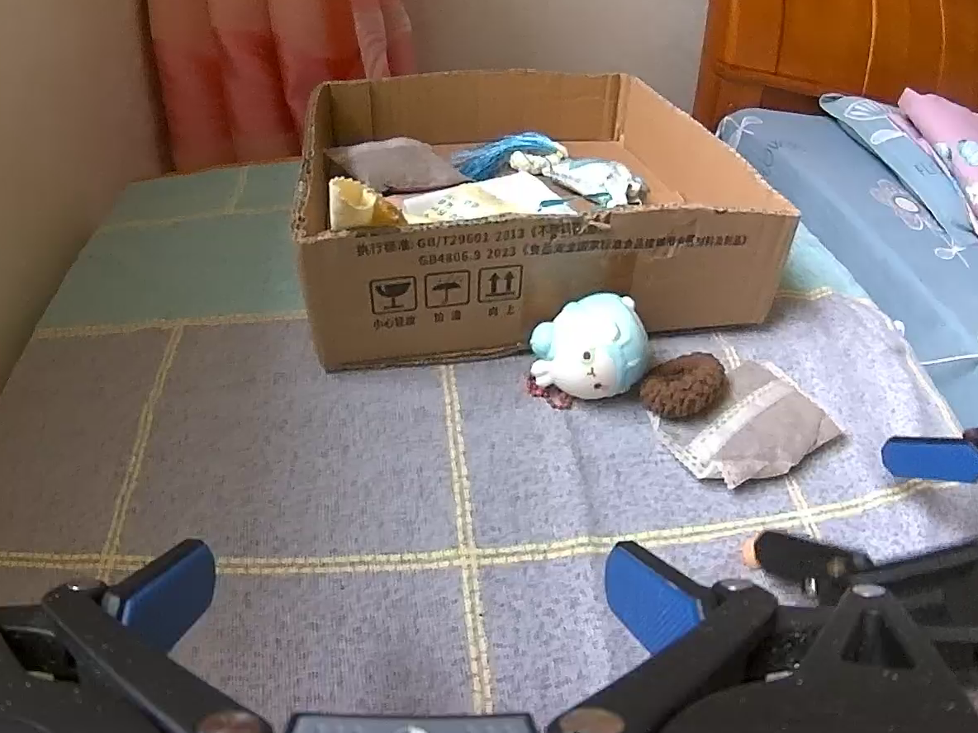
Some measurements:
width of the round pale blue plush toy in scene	51 mm
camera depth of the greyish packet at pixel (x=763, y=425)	243 mm
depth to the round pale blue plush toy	251 mm
